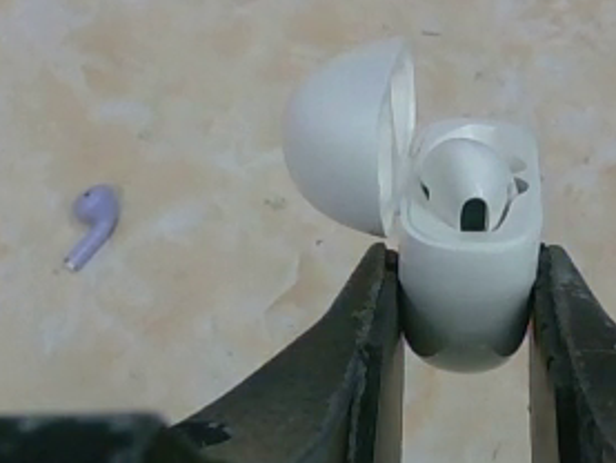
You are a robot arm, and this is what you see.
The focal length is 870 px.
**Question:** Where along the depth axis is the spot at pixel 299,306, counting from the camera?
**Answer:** 32.7 centimetres

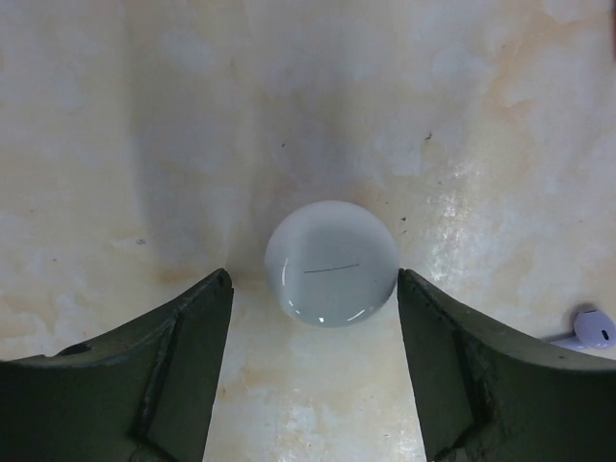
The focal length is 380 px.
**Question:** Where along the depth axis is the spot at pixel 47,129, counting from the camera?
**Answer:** 13.3 centimetres

